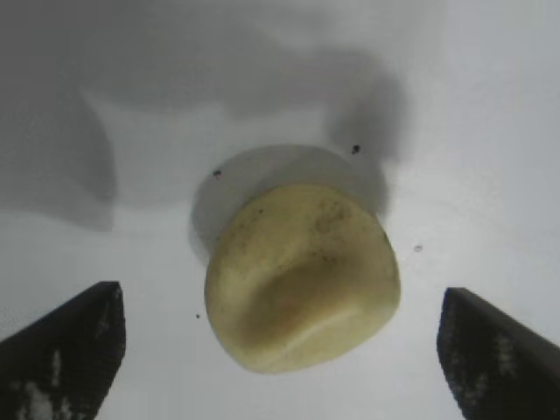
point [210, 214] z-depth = 151 mm
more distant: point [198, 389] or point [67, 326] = point [198, 389]
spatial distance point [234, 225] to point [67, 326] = 56 mm
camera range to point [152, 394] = 172 mm
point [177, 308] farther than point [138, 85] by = 22 mm
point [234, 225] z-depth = 136 mm
